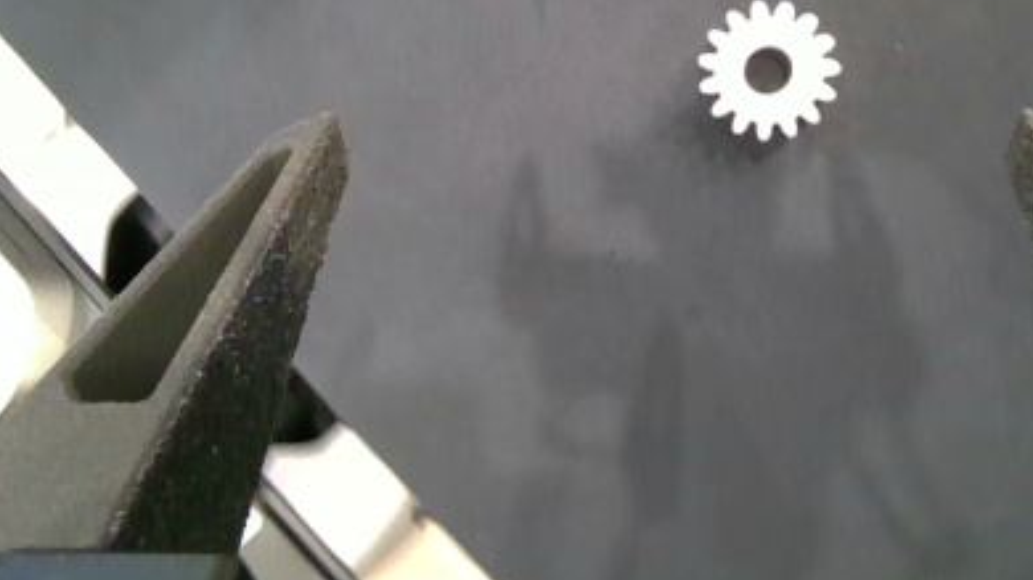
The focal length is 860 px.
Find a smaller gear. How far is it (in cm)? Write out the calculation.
Pixel: (777, 41)
Edge pixels: (705, 70), (840, 70)
Size in the image = 840 - 705 = 135 px
Physical size ≈ 4.0 cm
Distance = focal length · physical size / size in the image = 860 · 4.0 / 135 = 25.5 cm
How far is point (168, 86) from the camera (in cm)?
31.4
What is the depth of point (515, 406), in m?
0.30
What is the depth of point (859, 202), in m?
0.28
